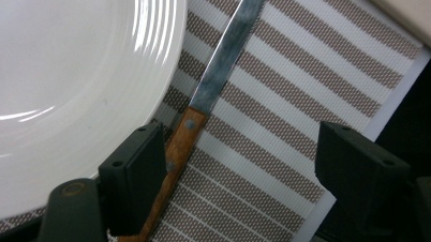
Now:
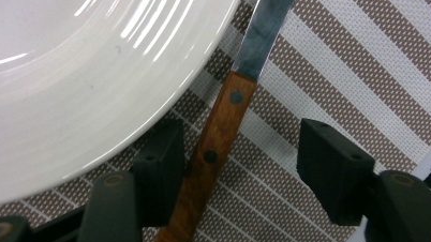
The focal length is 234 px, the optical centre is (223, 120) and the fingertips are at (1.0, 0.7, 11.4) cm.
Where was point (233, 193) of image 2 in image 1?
[201, 197]
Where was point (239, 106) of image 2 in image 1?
[192, 130]
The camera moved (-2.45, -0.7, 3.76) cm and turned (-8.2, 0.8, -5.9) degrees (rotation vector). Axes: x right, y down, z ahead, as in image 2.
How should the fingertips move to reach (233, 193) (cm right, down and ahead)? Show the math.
In image 1: (201, 197)
Lens distortion: small
With the camera's turn undone = (201, 197) rotated by (8.2, -0.8, 5.9) degrees = (193, 159)
Shift in x = 193 - 233 = -40 px
Pixels from centre = 193 - 223 = -30 px
Depth = (focal length * move right - pixels from centre * move ahead) / shift = (234 * (-2.45) - (-30) * 3.76) / (-40) = (-573.3 - (-112.8)) / (-40) = -460.5 / (-40) = 11.5 cm
Right of the camera = (x - centre x) * depth / focal length = (233 - 223) * 11.5 / 234 = 0.5 cm
Down from the camera = (y - centre y) * depth / focal length = (193 - 120) * 11.5 / 234 = 3.6 cm
From the fingertips = (right, down, depth) - fingertips = (0.5, 3.6, 11.5) - (1.0, 0.7, 11.4) = (-0.5, 2.9, 0.1) cm
Between the fingers? no
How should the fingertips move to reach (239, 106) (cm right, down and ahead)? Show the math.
In image 1: (192, 130)
Lens distortion: small
With the camera's turn undone = (192, 130) rotated by (8.2, -0.8, 5.9) degrees = (189, 93)
Shift in x = 189 - 239 = -50 px
Pixels from centre = 189 - 223 = -34 px
Depth = (focal length * move right - pixels from centre * move ahead) / shift = (234 * (-2.45) - (-34) * 3.76) / (-50) = (-573.3 - (-127.84)) / (-50) = -445.46 / (-50) = 8.9 cm
Right of the camera = (x - centre x) * depth / focal length = (239 - 223) * 8.9 / 234 = 0.6 cm
Down from the camera = (y - centre y) * depth / focal length = (106 - 120) * 8.9 / 234 = -0.5 cm
From the fingertips = (right, down, depth) - fingertips = (0.6, -0.5, 8.9) - (1.0, 0.7, 11.4) = (-0.4, -1.2, -2.5) cm
Between the fingers? no
